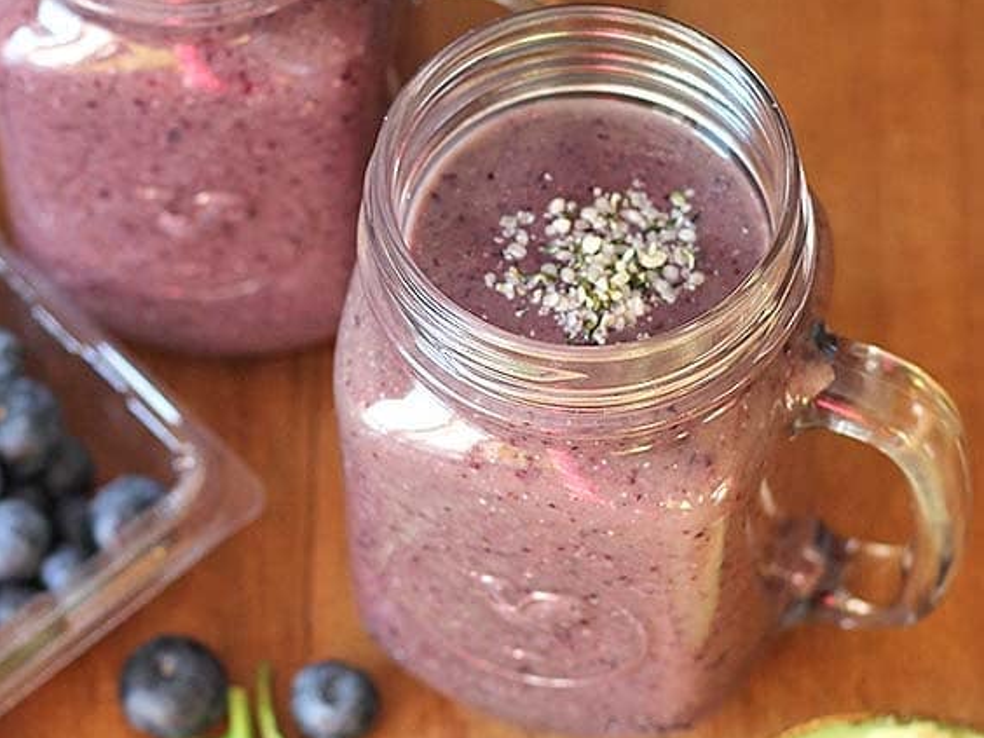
The purple smoothie located at (562, 499) is how far from the camera (metres)? Tell me briefly. -> 0.59 meters from the camera.
Determine the distance from the jar rim located at (615, 363) to the surface at (358, 365). Use metres. Tell me briefly. -> Looks like 0.05 meters.
How far away does the jar rim located at (615, 363) sit from the point where this was shot (metres)? Tell me briefly. -> 0.57 meters or so.
between the surface at (934, 2) and the clear glass jar located at (618, 442) which is further from camera
Tell me briefly. -> The surface at (934, 2) is deeper.
What's the camera's distance to the surface at (37, 321) (metres)? Tell me briefly. -> It's about 0.70 meters away.
From where this photo was taken, how far away is the surface at (358, 365) (metres)? Tell me briefly. -> Maybe 0.61 meters.
Give me the depth of the surface at (259, 501). Use metres. Tell me briefly. -> 0.68 meters.
Give an estimate of the distance between the surface at (37, 321) and the purple smoothie located at (562, 499). Use metres. Tell me briefly. -> Roughly 0.14 meters in a straight line.
